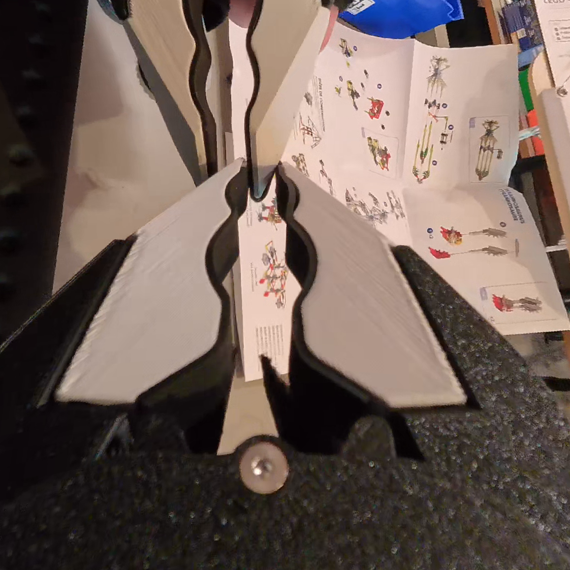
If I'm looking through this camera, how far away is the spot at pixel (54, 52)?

~20.0 centimetres

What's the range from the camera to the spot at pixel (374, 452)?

~6.2 centimetres

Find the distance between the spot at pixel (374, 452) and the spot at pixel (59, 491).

~4.0 centimetres

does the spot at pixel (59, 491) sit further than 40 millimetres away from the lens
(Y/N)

Y

